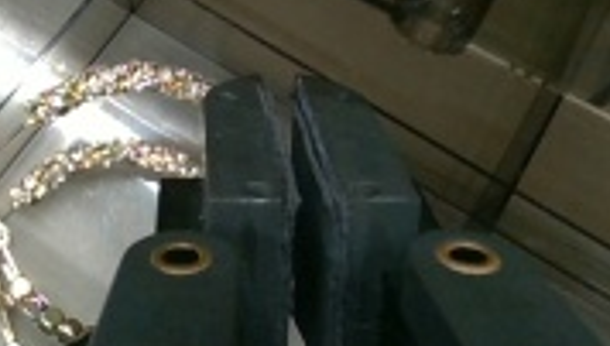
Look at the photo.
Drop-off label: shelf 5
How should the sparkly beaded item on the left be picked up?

Grip it lightly and lift it slowly so the beads aren't crushed or pulled loose.

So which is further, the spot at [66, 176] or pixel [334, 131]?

The spot at [66, 176].

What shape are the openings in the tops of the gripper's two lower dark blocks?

The openings are round, though they look oval from this angle.

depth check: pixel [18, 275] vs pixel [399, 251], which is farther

Pixel [18, 275].

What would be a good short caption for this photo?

Robot gripper beside sparkly beaded loops

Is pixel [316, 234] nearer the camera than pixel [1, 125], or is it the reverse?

Pixel [316, 234].

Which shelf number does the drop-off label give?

The label gives shelf 5.

